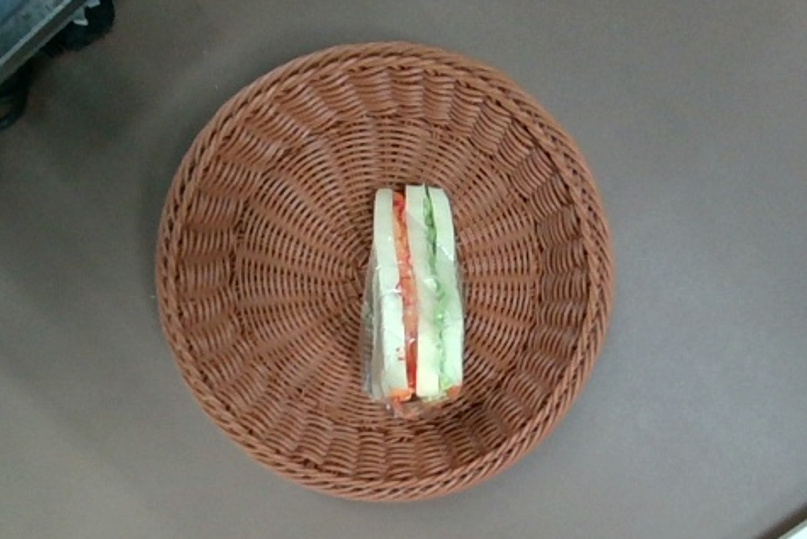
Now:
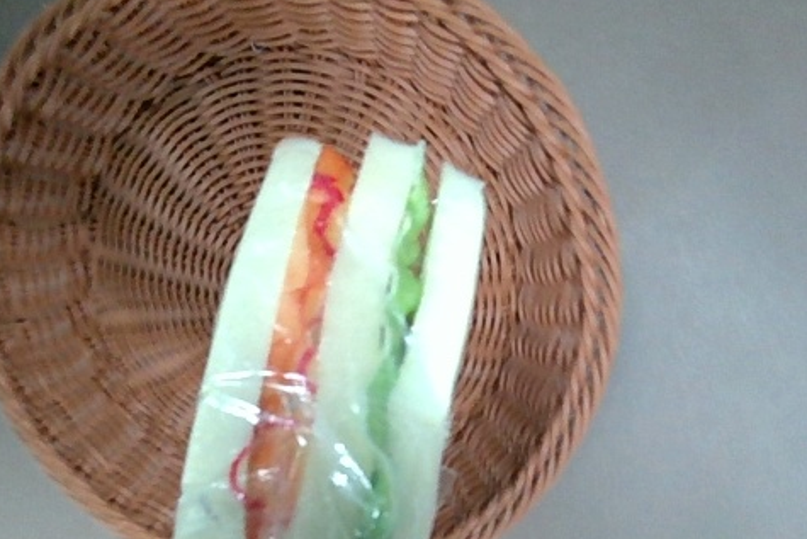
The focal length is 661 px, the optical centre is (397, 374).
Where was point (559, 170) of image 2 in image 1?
[573, 194]
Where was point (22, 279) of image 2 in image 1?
[196, 270]
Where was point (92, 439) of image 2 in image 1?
[236, 387]
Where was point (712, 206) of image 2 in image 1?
[668, 223]
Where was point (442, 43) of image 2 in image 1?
[497, 115]
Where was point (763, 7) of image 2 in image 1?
[694, 96]
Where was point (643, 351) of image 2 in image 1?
[625, 323]
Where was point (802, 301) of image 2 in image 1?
[731, 287]
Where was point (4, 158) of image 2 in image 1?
[200, 185]
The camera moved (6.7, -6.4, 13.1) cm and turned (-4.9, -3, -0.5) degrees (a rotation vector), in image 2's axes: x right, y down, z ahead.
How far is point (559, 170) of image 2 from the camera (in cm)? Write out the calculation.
Same point in image 1: (573, 194)
Lens distortion: small
Without the rotation = (573, 194) rotated by (4.9, 3, 0.5) degrees = (618, 130)
Parallax in x = 618 - 559 = 59 px
Pixels from centre = 618 - 397 = 221 px
Depth = (focal length * move right - pixels from centre * move ahead) / parallax = (661 * 6.7 - 221 * 13.1) / 59 = (4428.7 - 2895.1) / 59 = 1533.6 / 59 = 26.0 cm
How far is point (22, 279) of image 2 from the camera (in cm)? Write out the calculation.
Same point in image 1: (196, 270)
Lens distortion: small
Without the rotation = (196, 270) rotated by (4.9, 3, 0.5) degrees = (231, 211)
Parallax in x = 231 - 22 = 209 px
Pixels from centre = 231 - 397 = -166 px
Depth = (focal length * move right - pixels from centre * move ahead) / parallax = (661 * 6.7 - (-166) * 13.1) / 209 = (4428.7 - (-2174.6)) / 209 = 6603.3 / 209 = 31.6 cm
